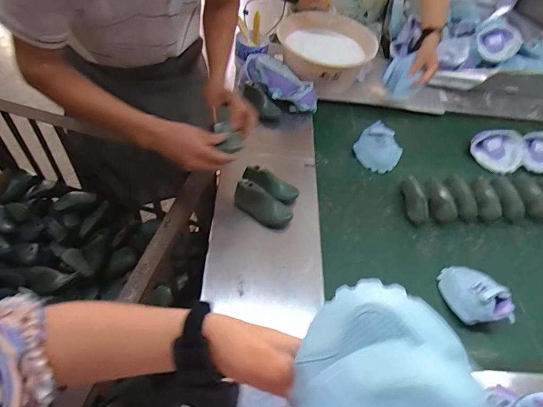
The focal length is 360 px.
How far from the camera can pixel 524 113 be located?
1.19m

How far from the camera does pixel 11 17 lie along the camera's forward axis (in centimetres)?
60.1

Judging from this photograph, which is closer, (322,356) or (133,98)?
(322,356)

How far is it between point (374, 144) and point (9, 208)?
1.10 m

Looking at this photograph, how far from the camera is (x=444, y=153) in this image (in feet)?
3.63

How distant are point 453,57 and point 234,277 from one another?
104.8 centimetres

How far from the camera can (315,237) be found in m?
0.82

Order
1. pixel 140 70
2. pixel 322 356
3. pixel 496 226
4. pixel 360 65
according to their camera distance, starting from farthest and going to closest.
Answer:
1. pixel 360 65
2. pixel 496 226
3. pixel 140 70
4. pixel 322 356

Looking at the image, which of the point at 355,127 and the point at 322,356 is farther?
the point at 355,127

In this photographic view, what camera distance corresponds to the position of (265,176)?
0.83 m

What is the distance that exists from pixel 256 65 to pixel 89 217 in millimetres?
697

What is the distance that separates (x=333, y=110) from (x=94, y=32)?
0.75 metres

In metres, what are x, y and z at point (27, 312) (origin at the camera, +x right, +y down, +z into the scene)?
(-0.226, 0.101, 0.329)

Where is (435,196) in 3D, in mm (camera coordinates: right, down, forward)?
(410, -19, 916)

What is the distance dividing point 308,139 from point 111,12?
1.944 feet

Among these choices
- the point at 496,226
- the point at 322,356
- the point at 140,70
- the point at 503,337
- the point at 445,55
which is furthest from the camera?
the point at 445,55

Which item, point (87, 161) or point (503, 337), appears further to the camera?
point (87, 161)

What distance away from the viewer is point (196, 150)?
0.63 meters

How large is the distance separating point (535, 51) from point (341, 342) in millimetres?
1428

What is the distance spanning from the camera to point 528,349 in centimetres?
74.4

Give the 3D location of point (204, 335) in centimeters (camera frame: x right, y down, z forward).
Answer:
(-6.0, 11.8, 32.1)

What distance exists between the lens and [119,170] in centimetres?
102.8

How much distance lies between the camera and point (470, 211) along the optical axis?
2.975 feet
